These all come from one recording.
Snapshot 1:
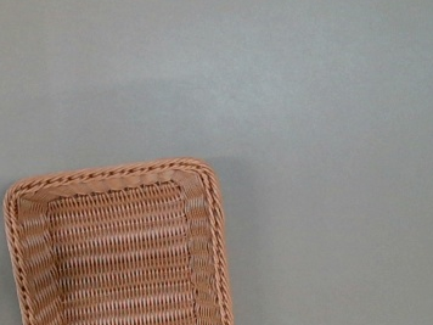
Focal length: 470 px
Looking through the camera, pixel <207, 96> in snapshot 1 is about five hundred eighty millimetres away.
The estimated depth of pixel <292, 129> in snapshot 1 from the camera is five hundred ninety-six millimetres.
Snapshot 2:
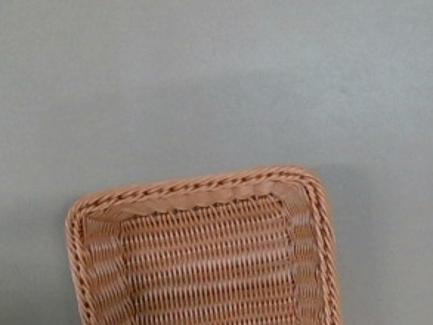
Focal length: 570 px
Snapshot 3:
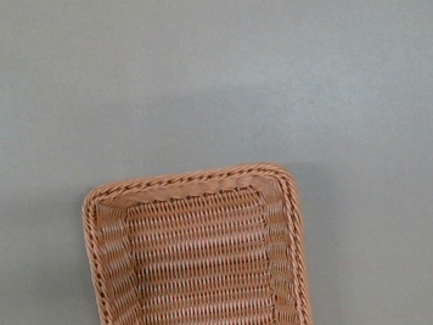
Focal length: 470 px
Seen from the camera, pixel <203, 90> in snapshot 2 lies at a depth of five hundred seventy-seven millimetres.
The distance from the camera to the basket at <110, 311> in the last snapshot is five hundred thirty millimetres.
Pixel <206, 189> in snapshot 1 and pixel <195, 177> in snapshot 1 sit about twenty-one millimetres from each other.
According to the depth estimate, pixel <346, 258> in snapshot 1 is six hundred sixteen millimetres from the camera.
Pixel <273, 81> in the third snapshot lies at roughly five hundred seventy-five millimetres from the camera.
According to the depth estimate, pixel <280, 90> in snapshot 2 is five hundred seventy-two millimetres from the camera.
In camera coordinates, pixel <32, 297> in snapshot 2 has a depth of five hundred ninety-eight millimetres.
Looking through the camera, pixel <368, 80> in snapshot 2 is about five hundred sixty-six millimetres away.
